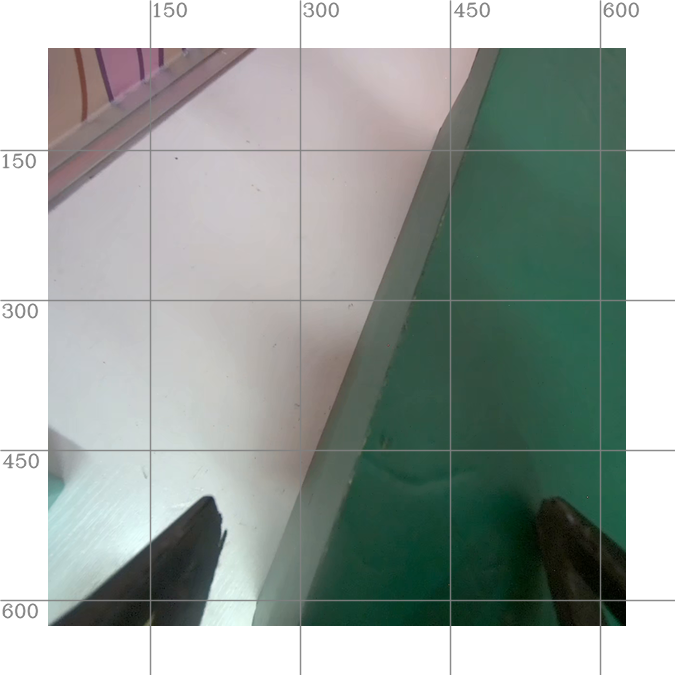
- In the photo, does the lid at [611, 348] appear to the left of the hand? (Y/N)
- N
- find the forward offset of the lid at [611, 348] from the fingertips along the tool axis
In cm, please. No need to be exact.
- approximately 4 centimetres
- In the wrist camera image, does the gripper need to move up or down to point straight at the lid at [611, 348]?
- up
